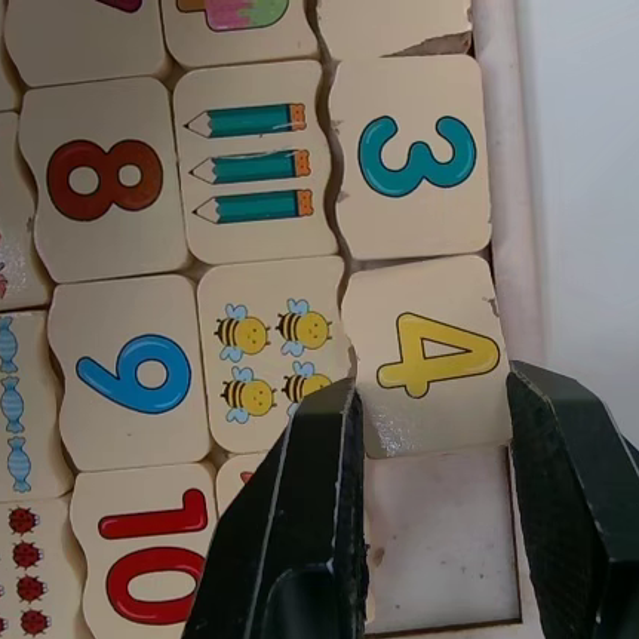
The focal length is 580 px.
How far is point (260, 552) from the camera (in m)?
0.06
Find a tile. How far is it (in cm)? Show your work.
Location: (251, 140)
Opposite edges: (246, 68), (263, 260)
Size in pixels = sqrt((263 - 246)^2 + (260 - 68)^2) = 193 px
Real size ≈ 3.4 cm
Distance = focal length * real size / size in pixels = 580 * 3.4 / 193 = 10.2 cm
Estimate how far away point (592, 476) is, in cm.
6.7
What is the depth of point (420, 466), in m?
0.11
